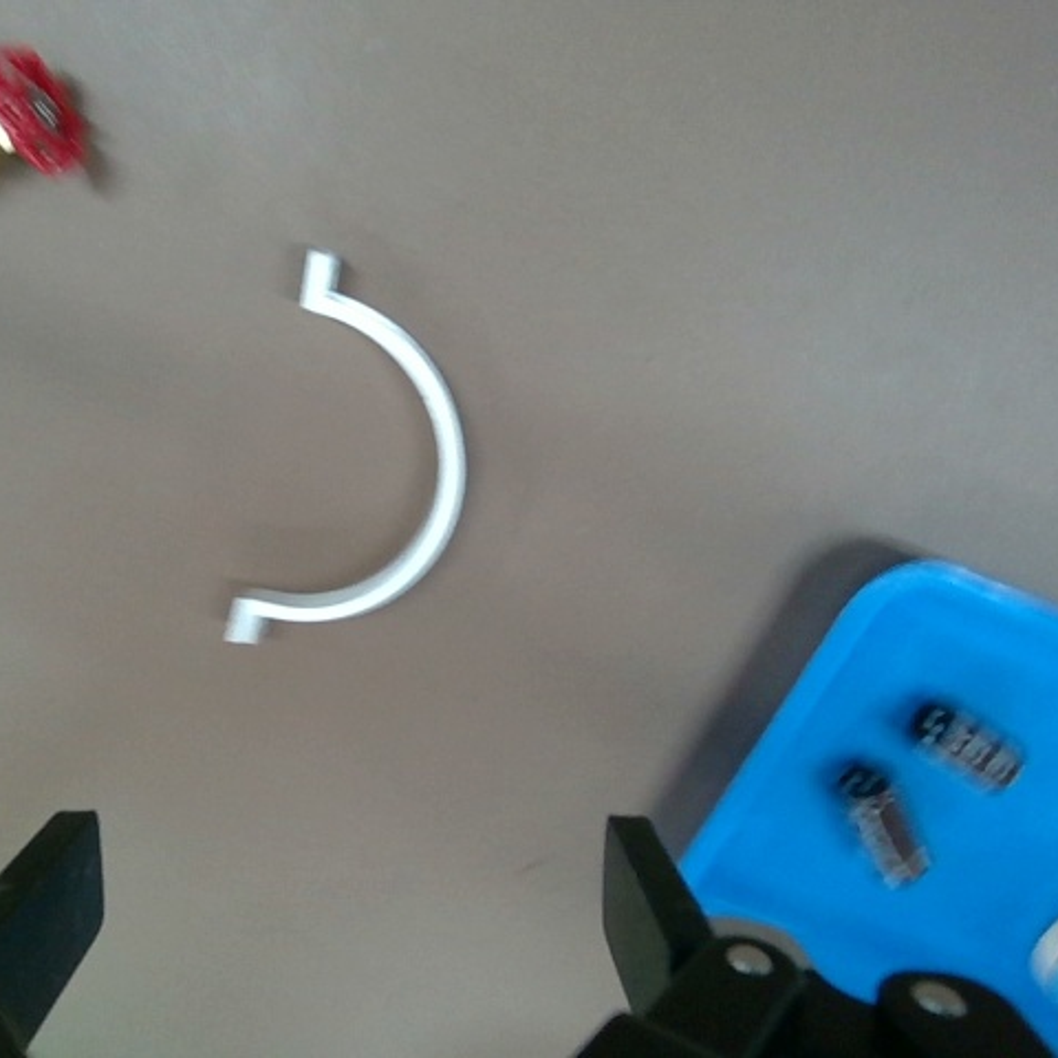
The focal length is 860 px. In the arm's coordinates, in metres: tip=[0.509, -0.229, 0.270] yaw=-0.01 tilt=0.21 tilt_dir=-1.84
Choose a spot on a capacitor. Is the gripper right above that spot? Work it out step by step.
Capacitor: pixel (880, 821)
Where the gripper would land: (414, 499)
Offset right in the picture ≈ 0.243 m
Offset up in the picture ≈ -0.169 m
Picture right, in the arm's axes = (cos(yaw), sin(yaw)) = (cos(-0.01), sin(-0.01)) = (1.000, -0.010)
Picture up, in the arm's axes = (-sin(yaw), cos(yaw)) = (0.010, 1.000)
Move = offset right × picture right + offset up × picture up = 0.243 × (1.000, -0.010) + (-0.169) × (0.010, 1.000) = (0.241, -0.171) m
New position = tip + move = (0.509, -0.229) + (0.241, -0.171) = (0.750, -0.400) m
Distance to move = √(0.241² + (-0.171)²) = 0.296 m
Lined up (within 0.02 m)? 0.296 ≥ 0.02, so no
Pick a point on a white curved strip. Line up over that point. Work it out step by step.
White curved strip: pixel (254, 607)
Where the gripper would land: (414, 499)
Offset right in the picture ≈ -0.081 m
Offset up in the picture ≈ -0.051 m
Picture right, in the arm's axes = (cos(yaw), sin(yaw)) = (cos(-0.01), sin(-0.01)) = (1.000, -0.010)
Picture up, in the arm's axes = (-sin(yaw), cos(yaw)) = (0.010, 1.000)
Move = offset right × picture right + offset up × picture up = -0.081 × (1.000, -0.010) + (-0.051) × (0.010, 1.000) = (-0.082, -0.050) m
New position = tip + move = (0.509, -0.229) + (-0.082, -0.050) = (0.427, -0.279) m
Distance to move = √((-0.082)² + (-0.050)²) = 0.096 m
Lined up before moving (within 0.02 m)? 0.096 ≥ 0.02, so no
